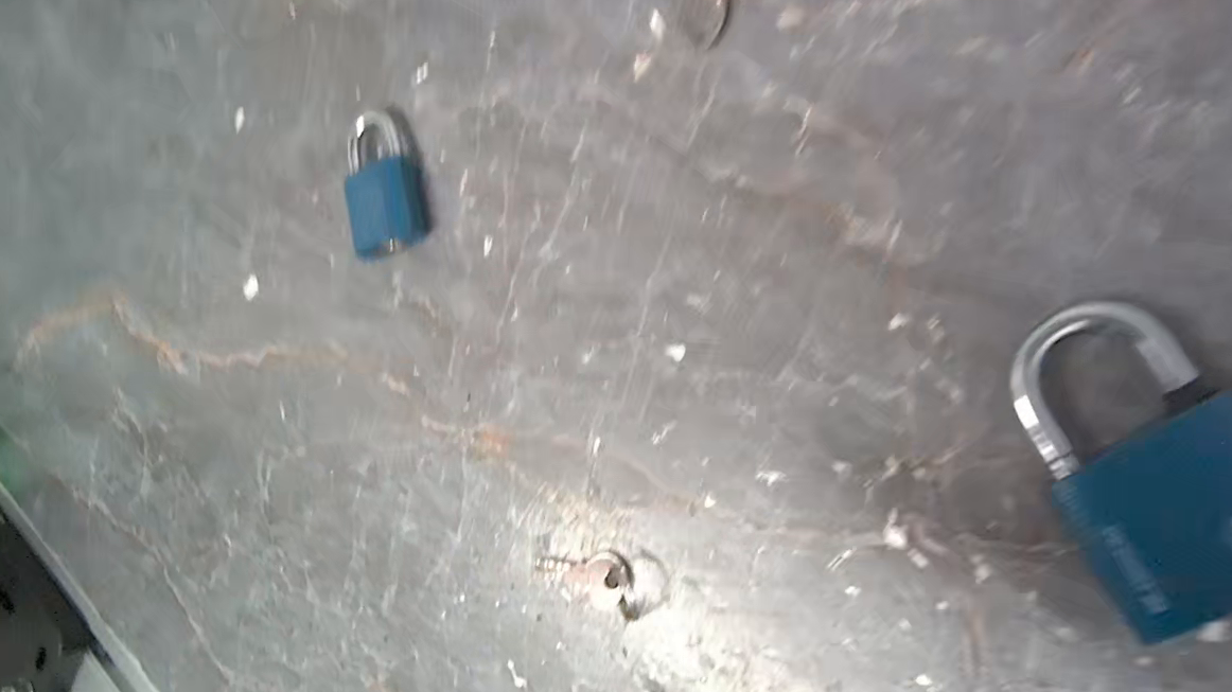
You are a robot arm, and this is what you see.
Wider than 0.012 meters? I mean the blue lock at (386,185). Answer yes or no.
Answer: Yes.
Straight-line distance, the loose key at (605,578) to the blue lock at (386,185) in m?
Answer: 0.133
